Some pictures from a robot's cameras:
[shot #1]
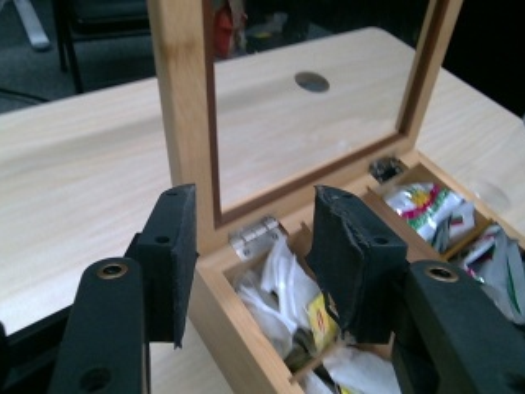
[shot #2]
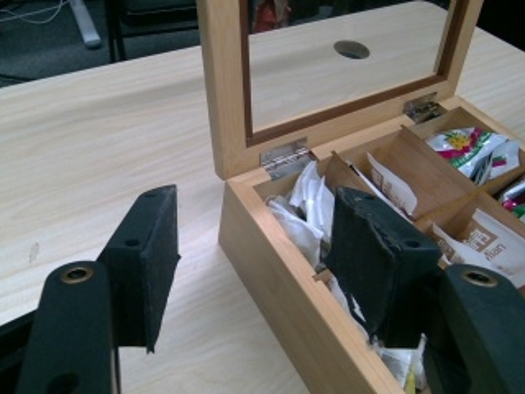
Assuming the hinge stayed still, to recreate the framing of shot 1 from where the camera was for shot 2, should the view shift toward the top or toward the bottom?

toward the top

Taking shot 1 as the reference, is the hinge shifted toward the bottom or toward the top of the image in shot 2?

toward the top

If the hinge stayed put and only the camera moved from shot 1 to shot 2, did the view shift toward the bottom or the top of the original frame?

the bottom

